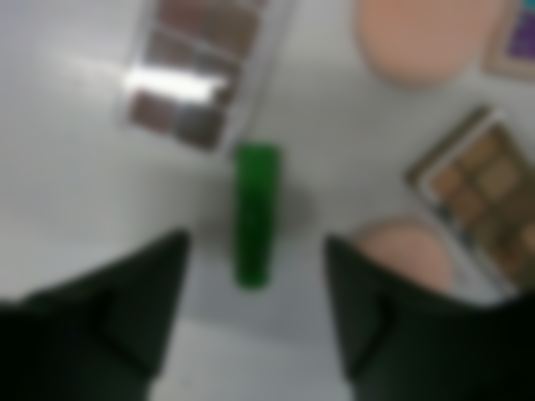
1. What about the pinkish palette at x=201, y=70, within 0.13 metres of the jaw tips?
yes
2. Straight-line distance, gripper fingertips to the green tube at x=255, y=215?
0.012 metres, roughly.
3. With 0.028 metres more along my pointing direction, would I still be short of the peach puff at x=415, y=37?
yes
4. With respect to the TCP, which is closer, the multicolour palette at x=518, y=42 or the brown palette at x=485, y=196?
It would be the brown palette.
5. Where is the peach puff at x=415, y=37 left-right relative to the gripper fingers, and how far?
Probably 0.069 metres right.
